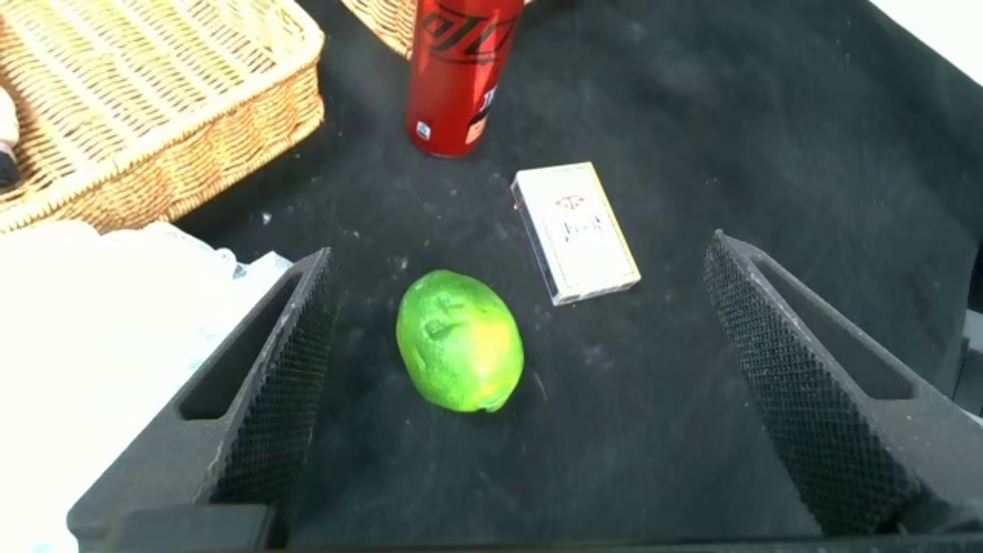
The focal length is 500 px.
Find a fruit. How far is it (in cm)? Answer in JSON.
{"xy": [460, 341], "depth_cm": 24.8}
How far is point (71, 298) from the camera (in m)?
0.172
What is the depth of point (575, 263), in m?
0.334
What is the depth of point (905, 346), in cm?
39.5
